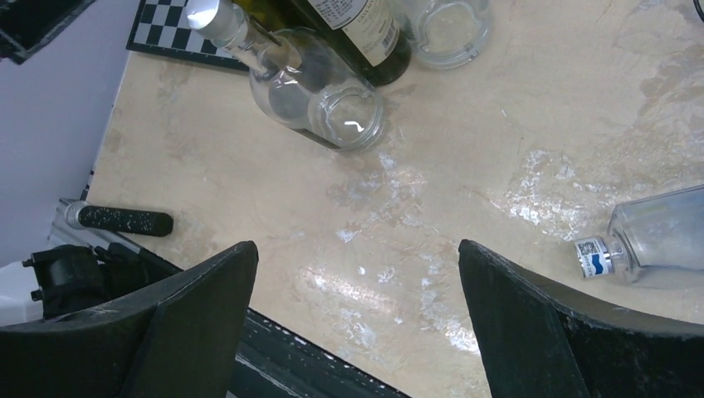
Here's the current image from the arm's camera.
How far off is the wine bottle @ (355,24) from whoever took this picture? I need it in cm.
32.8cm.
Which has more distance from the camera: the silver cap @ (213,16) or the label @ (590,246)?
The label.
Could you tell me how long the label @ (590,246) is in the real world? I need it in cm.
2.8cm.
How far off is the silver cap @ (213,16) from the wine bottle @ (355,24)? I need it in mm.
137mm.
